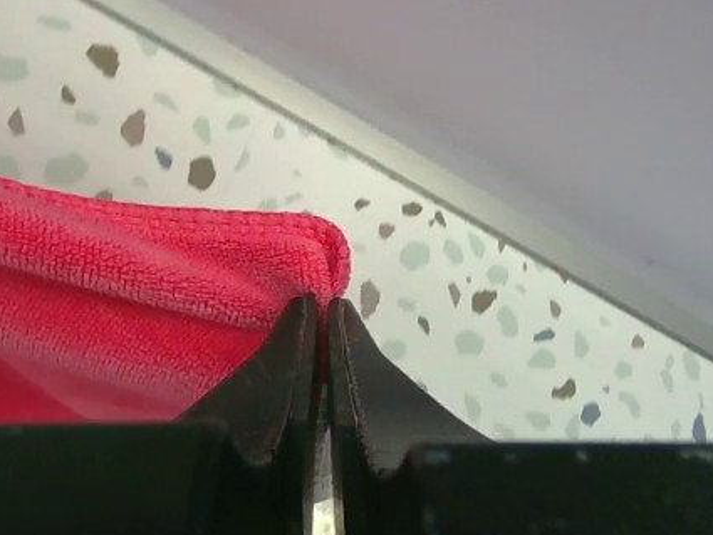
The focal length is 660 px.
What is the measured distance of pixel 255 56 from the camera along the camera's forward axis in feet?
1.214

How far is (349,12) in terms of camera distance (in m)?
0.328

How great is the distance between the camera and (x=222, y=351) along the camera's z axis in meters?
0.154

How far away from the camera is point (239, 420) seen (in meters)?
0.081

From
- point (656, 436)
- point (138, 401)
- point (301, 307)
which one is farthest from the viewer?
point (656, 436)

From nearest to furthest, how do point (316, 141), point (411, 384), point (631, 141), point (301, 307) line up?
point (411, 384) < point (301, 307) < point (631, 141) < point (316, 141)

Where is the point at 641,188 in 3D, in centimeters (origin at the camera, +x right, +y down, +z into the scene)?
(16.1, -4.5, 37.6)

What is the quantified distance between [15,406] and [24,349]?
12.8 centimetres

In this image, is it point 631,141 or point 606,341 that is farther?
point 606,341

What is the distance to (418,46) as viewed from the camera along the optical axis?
0.333 meters

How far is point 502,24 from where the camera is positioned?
303 millimetres

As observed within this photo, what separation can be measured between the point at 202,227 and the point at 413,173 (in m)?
0.262

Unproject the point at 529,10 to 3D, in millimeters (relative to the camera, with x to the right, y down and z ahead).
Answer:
(77, -115, 291)

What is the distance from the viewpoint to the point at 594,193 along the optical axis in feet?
1.298

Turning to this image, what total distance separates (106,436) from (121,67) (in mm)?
339

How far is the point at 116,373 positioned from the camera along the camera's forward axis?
15.4 cm

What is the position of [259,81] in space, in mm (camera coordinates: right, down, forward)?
(-55, -106, 368)

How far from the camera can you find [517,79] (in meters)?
0.332

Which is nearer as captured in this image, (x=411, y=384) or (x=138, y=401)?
(x=411, y=384)

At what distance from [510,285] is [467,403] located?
7.9 cm

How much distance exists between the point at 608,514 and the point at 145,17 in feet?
1.219

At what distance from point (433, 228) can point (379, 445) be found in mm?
324

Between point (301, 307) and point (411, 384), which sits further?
point (301, 307)
